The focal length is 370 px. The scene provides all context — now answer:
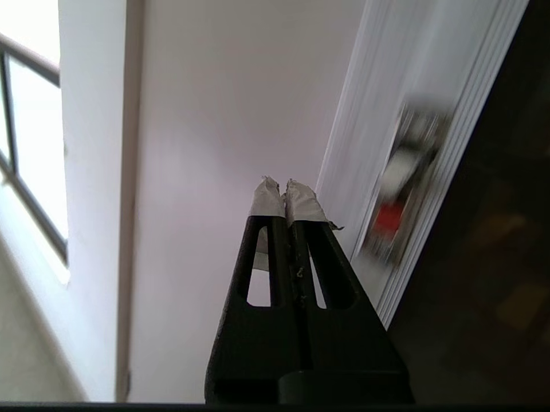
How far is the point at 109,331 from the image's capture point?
1.092 meters

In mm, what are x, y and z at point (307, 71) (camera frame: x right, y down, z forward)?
(44, -185, 515)

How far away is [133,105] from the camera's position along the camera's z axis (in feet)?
2.862

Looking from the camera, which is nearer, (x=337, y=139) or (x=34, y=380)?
(x=337, y=139)

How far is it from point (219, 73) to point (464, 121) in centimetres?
52.7

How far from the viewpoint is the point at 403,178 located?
20.2 centimetres

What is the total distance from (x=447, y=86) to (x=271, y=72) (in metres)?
0.400

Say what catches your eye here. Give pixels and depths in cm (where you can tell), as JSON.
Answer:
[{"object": "railed window", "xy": [26, 142]}, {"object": "dark door", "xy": [542, 229]}, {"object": "blurred red latch", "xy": [388, 221], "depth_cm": 21.3}]

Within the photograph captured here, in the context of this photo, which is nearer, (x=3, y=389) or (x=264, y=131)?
(x=264, y=131)

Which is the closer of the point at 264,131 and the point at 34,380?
the point at 264,131

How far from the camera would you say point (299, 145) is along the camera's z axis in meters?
0.541

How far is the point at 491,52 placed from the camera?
7.18 inches

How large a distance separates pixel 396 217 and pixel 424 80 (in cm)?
7.6

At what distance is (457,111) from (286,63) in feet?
1.268

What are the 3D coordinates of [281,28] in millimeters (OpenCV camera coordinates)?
(9, -256, 537)

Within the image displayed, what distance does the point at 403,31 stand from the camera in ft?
0.685

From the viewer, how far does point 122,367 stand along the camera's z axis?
44.33 inches

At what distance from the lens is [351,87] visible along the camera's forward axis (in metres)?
0.233
